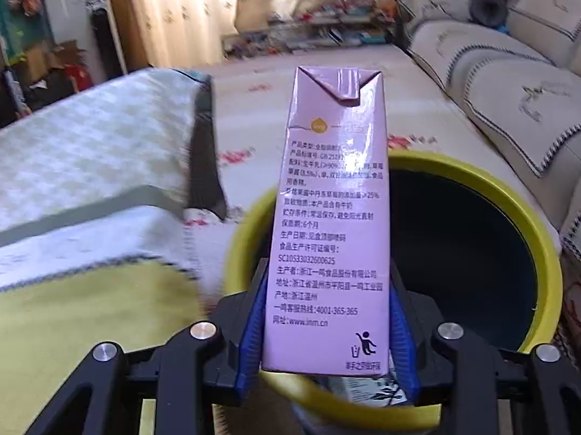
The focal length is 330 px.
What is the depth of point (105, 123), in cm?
30.0
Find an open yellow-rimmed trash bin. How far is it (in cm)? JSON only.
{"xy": [540, 244], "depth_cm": 20.2}
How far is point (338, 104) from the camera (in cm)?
13.2
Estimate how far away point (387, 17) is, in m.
2.264
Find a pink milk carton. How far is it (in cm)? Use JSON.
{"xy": [329, 222], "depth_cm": 11.0}
